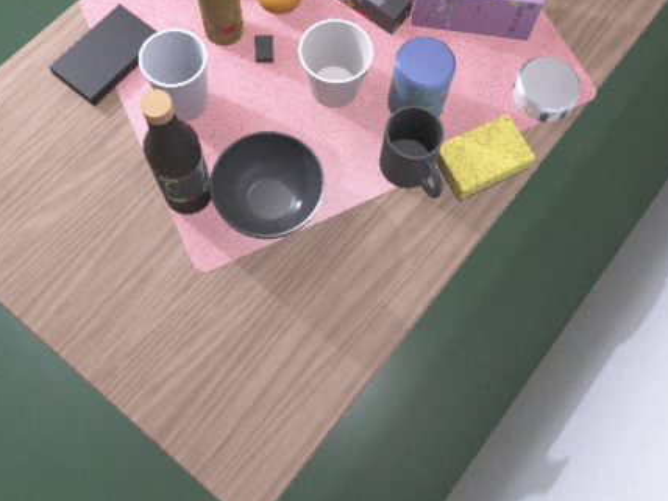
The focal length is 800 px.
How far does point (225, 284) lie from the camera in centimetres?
96.2

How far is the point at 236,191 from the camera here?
0.987m

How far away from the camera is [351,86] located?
974 mm

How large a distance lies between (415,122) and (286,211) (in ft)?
0.637

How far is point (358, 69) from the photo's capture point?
102.4 centimetres

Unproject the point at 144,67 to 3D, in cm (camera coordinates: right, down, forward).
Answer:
(-22.4, -21.6, 93.6)

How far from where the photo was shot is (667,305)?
37.70 inches

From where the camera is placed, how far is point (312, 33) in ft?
3.208

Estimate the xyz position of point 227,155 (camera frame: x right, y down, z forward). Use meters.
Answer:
(-0.129, -0.115, 0.959)

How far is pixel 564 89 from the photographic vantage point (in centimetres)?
101.6

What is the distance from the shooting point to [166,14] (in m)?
1.074

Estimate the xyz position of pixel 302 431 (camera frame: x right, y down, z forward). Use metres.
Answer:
(-0.035, 0.200, 0.913)

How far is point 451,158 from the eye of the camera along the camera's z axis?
3.220 feet
